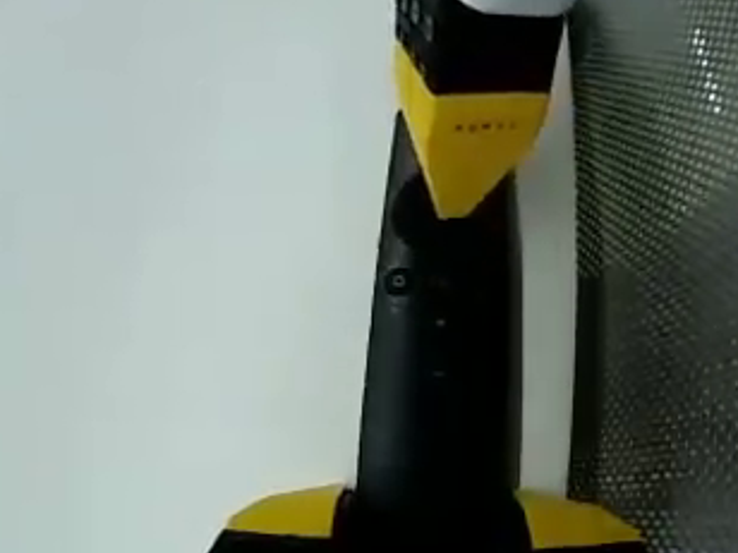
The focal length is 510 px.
Q1. For this image, is pixel (281, 87) less than 8 centimeters away from the camera? Yes or no?
A1. no

Q2. what depth is pixel (561, 381) at
In centimeters, please.
A2. about 13.0 centimeters

Q3. How distant is the long black remote control located at (430, 379) from the table located at (99, 221), in centimeters?
A3. about 13.9 centimeters

Q4. Along the viewing direction, how far away is the table located at (99, 221), in centimeters?
A4. about 17.5 centimeters

